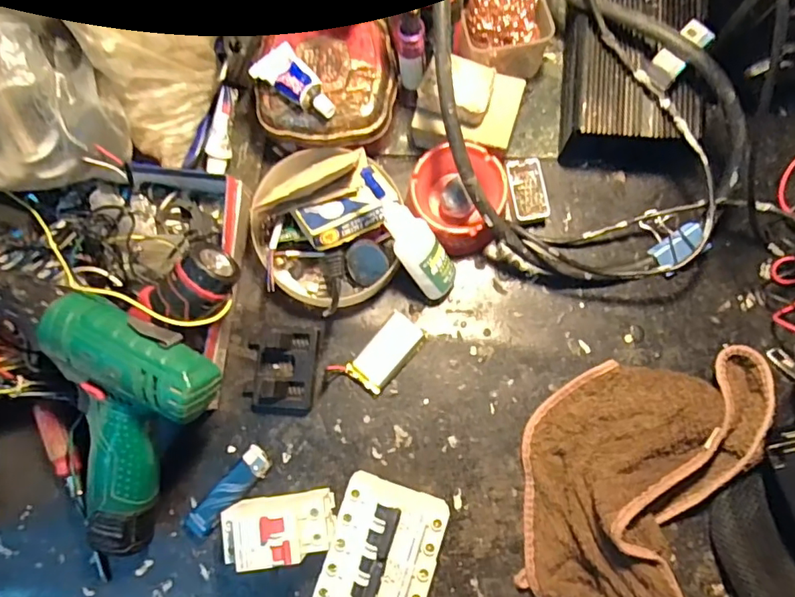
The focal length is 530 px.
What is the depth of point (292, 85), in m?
0.417
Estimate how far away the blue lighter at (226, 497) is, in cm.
42.8
